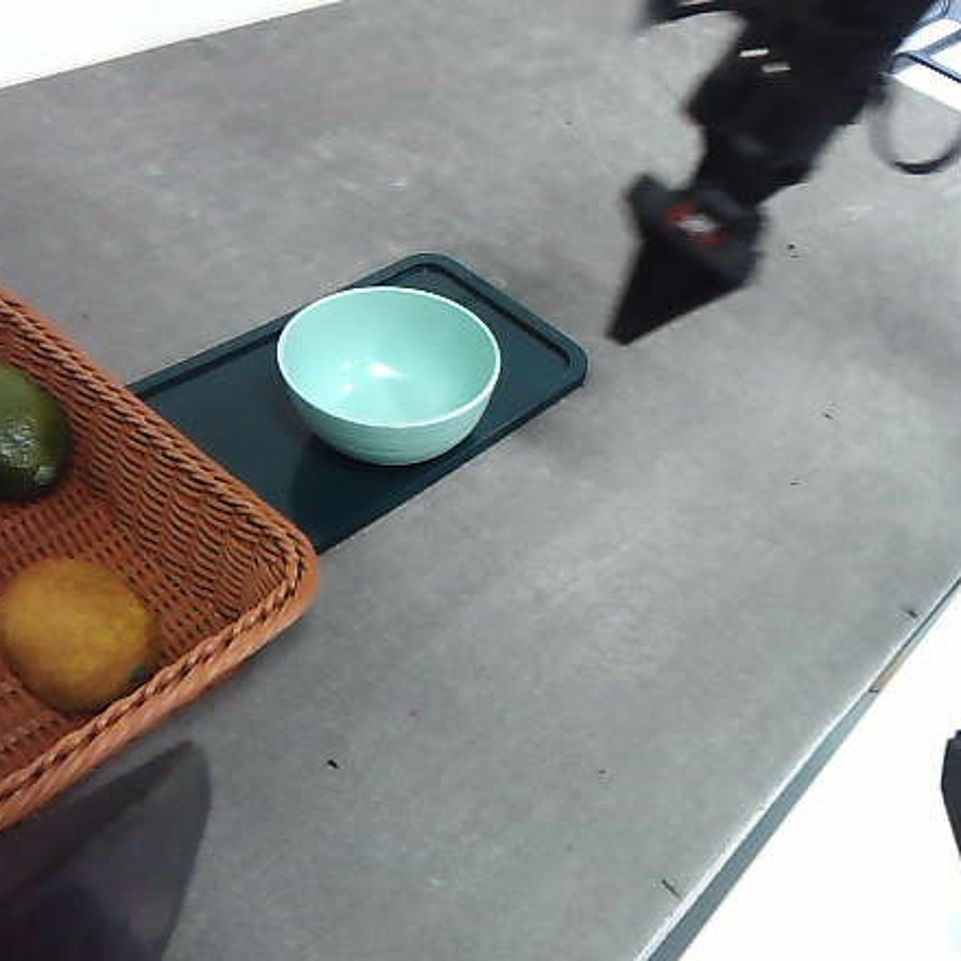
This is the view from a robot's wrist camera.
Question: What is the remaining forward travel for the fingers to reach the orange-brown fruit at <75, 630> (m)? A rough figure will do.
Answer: About 0.26 m

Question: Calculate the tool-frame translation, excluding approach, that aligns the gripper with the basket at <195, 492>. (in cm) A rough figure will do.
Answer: 18 cm to the left / 8 cm down

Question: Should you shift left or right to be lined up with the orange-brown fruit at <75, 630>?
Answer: Left

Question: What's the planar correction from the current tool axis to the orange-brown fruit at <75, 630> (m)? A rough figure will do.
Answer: 0.21 m to the left / 0.11 m down

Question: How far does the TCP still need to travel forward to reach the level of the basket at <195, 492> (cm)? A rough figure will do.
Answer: About 34 cm

